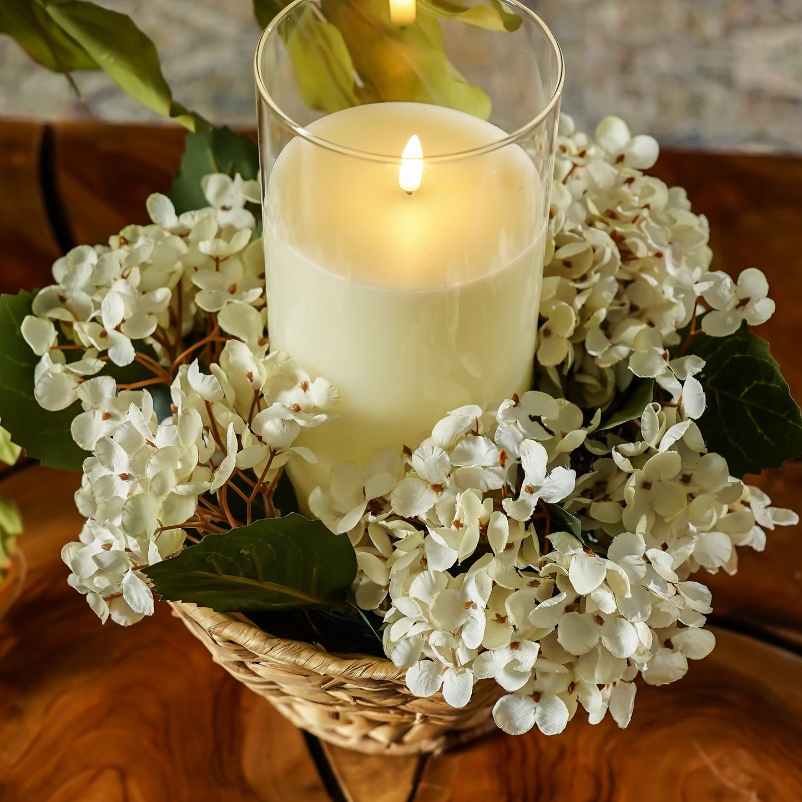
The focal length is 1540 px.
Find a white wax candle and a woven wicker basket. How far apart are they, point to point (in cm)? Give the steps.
White wax candle: pixel (402, 276), depth ≈ 49.2 cm
Woven wicker basket: pixel (339, 689), depth ≈ 52.0 cm
Difference in the image plane ≈ 13.9 cm
Depth difference = 52.0 − 49.2 = 2.8 cm
Total distance = √(difference in the image plane² + depth difference²) = √(13.9² + 2.8²) = 14.2 cm
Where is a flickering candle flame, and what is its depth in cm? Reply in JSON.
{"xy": [412, 166], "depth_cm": 47.2}
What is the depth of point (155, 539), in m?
0.51
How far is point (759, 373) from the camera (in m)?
0.56
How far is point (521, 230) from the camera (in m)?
0.50
